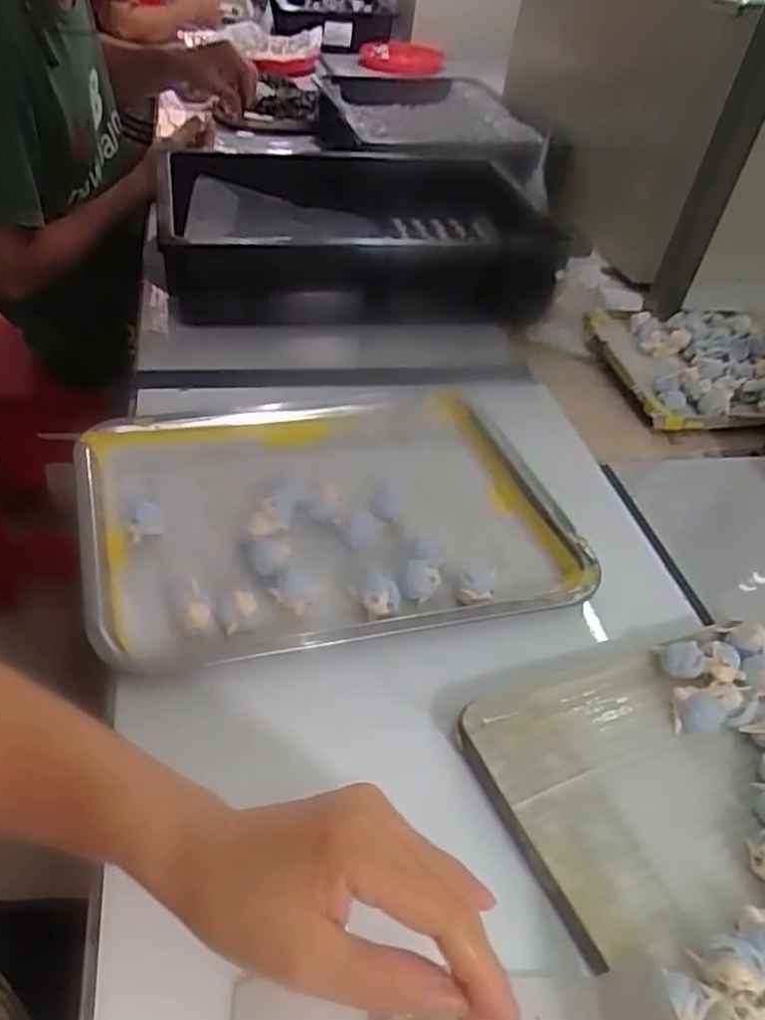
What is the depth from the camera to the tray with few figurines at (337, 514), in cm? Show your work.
Edge pixels: (81, 598), (592, 551)
Actual span parallel to the image plane ≈ 38.9 cm
Apparent span = √((592 − 81)² + (598 − 551)²) = 513 px
Focal length ≈ 700 px
Depth = focal length × actual span ÷ apparent span = 700 × 38.9 ÷ 513 = 53.1 cm
